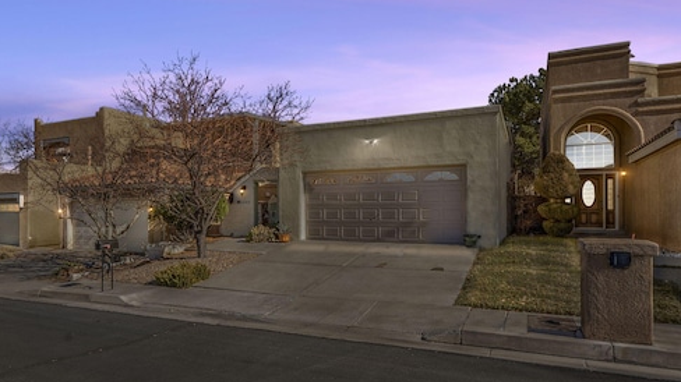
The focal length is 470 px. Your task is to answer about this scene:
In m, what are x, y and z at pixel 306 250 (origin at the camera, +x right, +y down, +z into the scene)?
(-1.09, 1.86, 14.66)

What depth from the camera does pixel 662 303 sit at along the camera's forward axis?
8.20m

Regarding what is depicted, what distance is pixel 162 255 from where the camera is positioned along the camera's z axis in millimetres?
14636

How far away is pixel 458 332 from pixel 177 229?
13.9 meters

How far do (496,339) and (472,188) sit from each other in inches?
334

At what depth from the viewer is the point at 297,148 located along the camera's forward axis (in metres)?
16.5

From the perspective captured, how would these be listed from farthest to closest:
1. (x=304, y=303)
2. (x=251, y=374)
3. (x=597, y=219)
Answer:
(x=597, y=219) > (x=304, y=303) > (x=251, y=374)

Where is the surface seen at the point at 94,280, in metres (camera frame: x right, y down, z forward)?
(-6.41, 2.34, 11.78)

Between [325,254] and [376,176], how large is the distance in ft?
11.3

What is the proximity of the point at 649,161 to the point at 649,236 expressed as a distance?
2341mm

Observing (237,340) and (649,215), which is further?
(649,215)

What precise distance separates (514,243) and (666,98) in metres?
9.37

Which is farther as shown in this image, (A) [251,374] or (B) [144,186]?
(B) [144,186]

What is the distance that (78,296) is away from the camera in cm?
992

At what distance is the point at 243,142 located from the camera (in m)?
13.6

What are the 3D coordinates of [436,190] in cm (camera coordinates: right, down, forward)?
(296, -1, 1514)

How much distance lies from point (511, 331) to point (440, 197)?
335 inches

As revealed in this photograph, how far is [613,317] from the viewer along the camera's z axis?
639cm

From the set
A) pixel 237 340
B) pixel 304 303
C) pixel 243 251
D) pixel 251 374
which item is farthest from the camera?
pixel 243 251

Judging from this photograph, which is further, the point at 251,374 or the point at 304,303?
the point at 304,303

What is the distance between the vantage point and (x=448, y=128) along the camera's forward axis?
1502 centimetres

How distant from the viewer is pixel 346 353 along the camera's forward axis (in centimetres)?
614

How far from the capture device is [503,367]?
568cm
